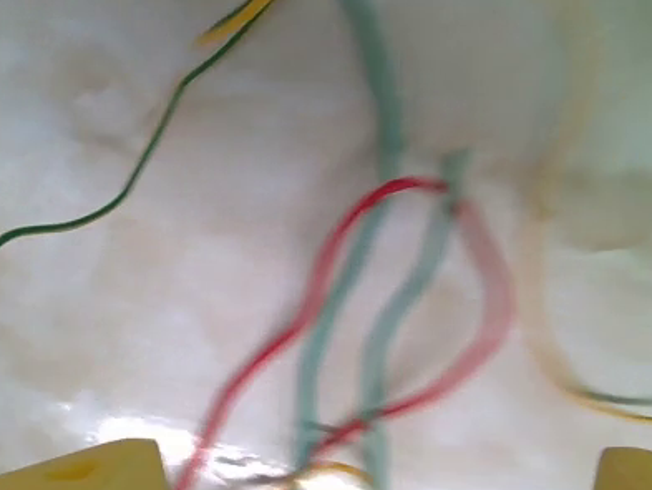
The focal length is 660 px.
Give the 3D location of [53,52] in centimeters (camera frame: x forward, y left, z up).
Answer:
(16.8, 6.8, 4.8)

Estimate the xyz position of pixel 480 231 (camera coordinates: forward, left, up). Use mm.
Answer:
(176, -42, 4)

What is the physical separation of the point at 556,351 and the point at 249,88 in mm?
111

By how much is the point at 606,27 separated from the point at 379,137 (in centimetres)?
6.8

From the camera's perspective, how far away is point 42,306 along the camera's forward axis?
0.579 ft

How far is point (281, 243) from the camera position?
17.6 centimetres

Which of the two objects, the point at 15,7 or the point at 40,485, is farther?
the point at 15,7

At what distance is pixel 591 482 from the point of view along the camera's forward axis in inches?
7.37

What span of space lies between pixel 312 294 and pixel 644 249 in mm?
94

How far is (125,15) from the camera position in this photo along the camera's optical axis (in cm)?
16.7

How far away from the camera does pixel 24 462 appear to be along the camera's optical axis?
0.598ft

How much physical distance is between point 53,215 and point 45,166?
1.2 cm

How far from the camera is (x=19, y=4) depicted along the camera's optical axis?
16.6 cm

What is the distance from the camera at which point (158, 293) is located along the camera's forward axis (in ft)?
0.580

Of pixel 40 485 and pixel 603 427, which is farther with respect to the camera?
pixel 603 427

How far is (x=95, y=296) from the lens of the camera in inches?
6.95

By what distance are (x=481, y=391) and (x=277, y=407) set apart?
57 millimetres

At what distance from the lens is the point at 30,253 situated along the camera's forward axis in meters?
0.175

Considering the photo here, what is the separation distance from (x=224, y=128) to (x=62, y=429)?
3.62 inches

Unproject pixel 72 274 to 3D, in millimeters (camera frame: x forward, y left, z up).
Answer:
(176, 66, -8)

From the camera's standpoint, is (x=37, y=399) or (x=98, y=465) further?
(x=37, y=399)
